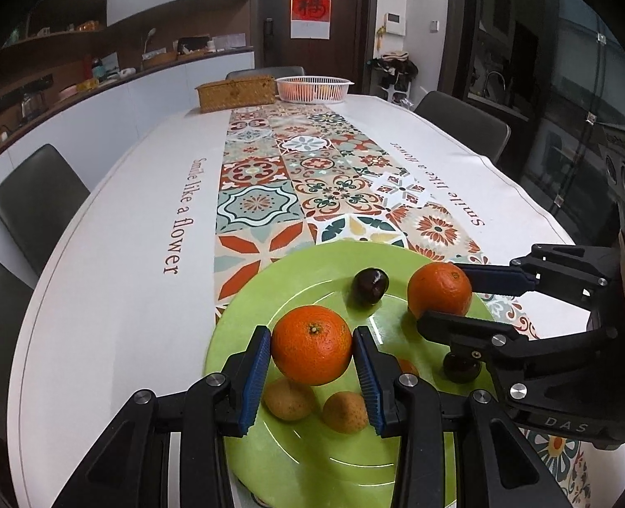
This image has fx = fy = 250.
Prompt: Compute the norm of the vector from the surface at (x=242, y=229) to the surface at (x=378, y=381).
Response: 8.9 in

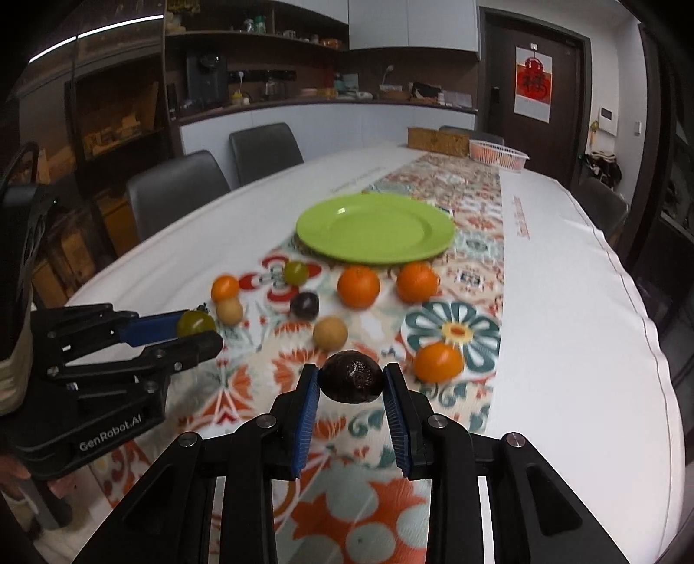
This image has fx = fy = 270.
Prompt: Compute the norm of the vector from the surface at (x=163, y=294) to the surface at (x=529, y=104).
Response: 105.9 in

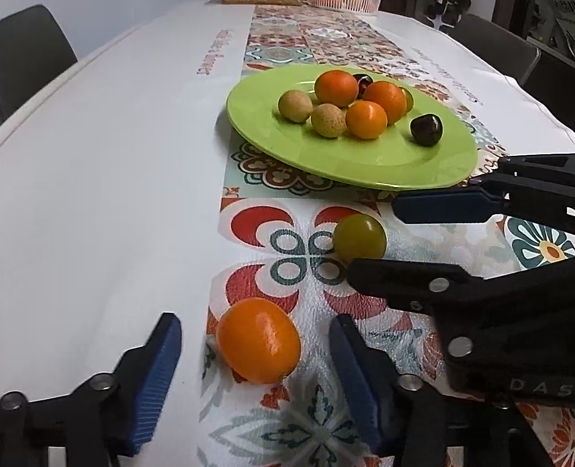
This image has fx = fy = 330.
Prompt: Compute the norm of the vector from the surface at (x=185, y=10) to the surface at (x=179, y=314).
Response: 37.7 in

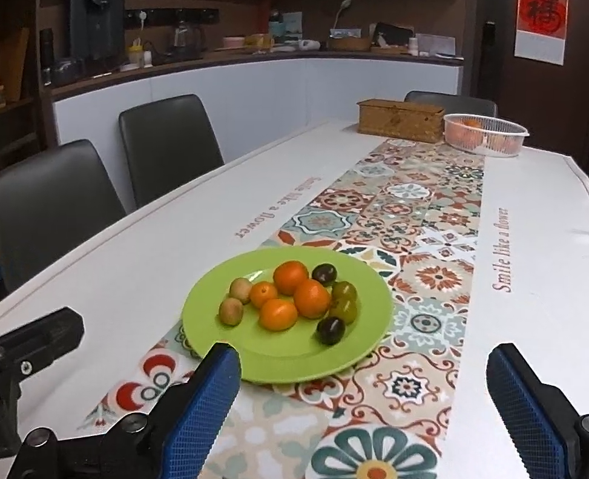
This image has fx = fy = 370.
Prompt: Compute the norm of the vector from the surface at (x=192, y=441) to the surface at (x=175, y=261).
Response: 18.1 in

